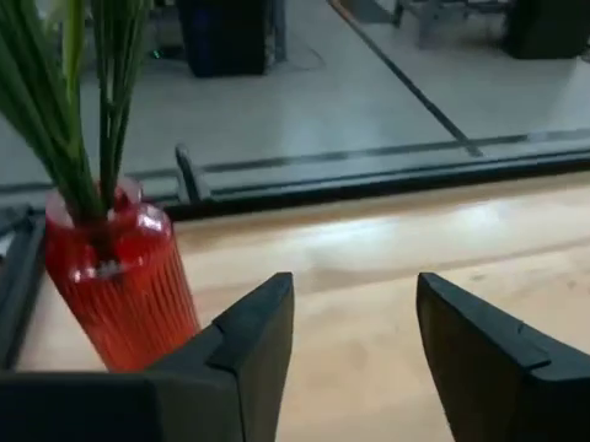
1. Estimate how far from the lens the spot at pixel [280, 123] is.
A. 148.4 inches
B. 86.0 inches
B.
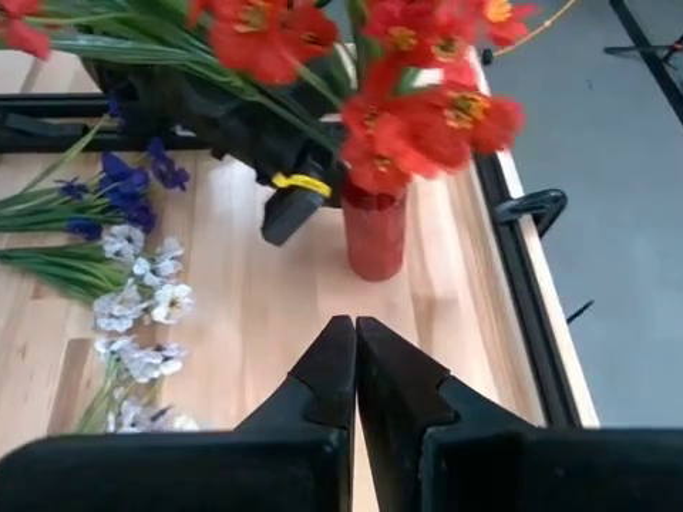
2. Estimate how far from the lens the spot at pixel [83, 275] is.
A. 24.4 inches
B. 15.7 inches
B.
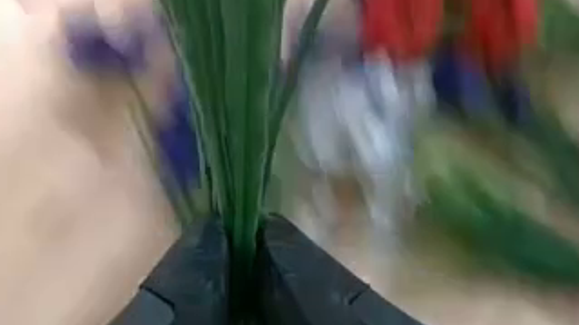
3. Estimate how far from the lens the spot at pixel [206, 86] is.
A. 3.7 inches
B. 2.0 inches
A.
